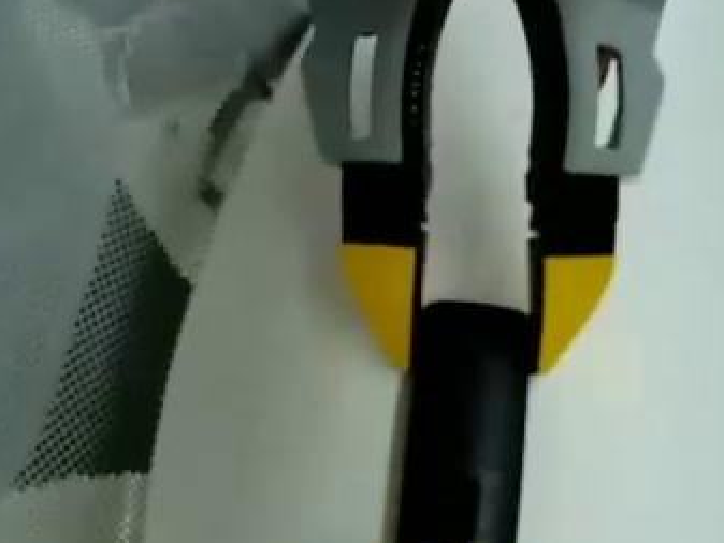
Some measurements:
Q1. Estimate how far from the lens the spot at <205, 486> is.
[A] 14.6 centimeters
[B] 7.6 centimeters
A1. [A] 14.6 centimeters

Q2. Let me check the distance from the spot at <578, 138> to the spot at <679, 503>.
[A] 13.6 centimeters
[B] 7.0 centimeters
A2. [A] 13.6 centimeters

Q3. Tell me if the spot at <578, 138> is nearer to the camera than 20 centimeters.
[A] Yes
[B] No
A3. [A] Yes

